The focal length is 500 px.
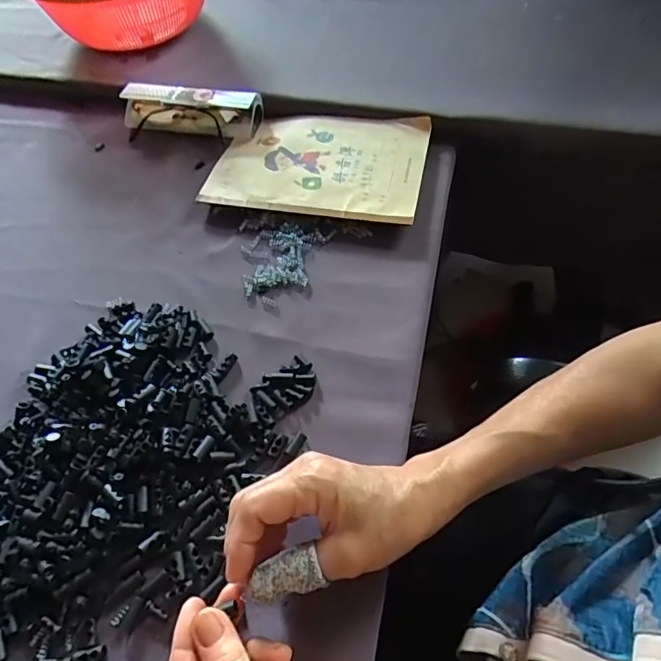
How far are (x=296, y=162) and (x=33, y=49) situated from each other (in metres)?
0.450

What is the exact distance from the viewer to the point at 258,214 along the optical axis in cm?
48.1

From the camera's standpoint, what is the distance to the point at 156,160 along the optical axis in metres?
0.549

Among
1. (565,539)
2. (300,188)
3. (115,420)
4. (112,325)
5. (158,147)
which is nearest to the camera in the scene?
(565,539)

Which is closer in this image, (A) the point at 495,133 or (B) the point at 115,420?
(B) the point at 115,420

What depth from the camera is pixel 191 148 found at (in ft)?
1.800

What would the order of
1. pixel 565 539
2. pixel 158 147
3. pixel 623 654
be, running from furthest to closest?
1. pixel 158 147
2. pixel 565 539
3. pixel 623 654

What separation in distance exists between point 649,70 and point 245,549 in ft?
2.711

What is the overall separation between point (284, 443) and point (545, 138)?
397 mm

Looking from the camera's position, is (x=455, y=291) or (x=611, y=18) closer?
(x=611, y=18)

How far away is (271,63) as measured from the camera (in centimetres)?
77.8

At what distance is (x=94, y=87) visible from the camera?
60.6cm

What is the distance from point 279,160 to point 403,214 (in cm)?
14.9

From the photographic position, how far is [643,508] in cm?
31.8

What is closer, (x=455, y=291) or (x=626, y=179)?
(x=626, y=179)

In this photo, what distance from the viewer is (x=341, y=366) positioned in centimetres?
39.9

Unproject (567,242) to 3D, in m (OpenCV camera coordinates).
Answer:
(0.308, -0.115, 0.654)

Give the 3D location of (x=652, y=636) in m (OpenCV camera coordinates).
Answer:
(0.140, 0.133, 0.220)

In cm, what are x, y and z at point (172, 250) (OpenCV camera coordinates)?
(-15.0, -7.6, 47.8)

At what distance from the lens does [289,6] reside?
0.673m

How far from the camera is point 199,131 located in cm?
55.5

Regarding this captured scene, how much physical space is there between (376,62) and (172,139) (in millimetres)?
419

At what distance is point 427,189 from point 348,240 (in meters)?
0.095
